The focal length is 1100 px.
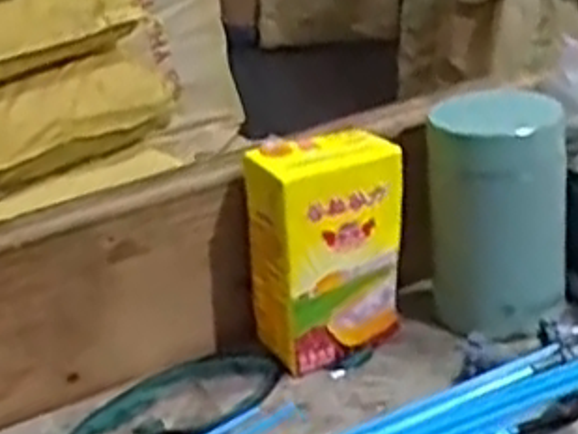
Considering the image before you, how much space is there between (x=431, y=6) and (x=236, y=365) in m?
2.069

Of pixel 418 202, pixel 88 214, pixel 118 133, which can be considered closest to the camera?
pixel 88 214

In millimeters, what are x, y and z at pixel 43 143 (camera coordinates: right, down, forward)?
(-319, -96, 1420)

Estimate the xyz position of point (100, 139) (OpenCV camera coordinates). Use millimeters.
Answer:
(-255, -105, 1481)

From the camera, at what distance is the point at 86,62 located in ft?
4.983

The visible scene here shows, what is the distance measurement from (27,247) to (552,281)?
0.854 ft

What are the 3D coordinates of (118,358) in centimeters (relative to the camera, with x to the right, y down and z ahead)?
(-8.3, 6.9, 53.4)

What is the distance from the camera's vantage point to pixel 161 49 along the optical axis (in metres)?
1.764

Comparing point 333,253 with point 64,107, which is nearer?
point 333,253

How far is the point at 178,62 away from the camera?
6.020 ft

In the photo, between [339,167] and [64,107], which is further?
[64,107]

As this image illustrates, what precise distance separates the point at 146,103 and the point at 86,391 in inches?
40.84

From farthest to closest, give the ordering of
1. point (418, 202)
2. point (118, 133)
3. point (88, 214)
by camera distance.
point (118, 133) → point (418, 202) → point (88, 214)

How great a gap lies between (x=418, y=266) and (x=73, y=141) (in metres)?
0.928

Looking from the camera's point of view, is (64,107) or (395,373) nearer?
(395,373)

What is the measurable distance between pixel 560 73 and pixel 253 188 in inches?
7.51

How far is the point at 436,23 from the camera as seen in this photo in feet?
8.381

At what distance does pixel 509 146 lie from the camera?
531 millimetres

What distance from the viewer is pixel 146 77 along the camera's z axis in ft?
4.982

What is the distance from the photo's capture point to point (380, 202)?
52.1cm

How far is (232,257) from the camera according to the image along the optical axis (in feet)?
1.846

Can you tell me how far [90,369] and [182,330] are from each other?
4.9 cm

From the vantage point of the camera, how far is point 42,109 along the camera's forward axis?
5.129ft
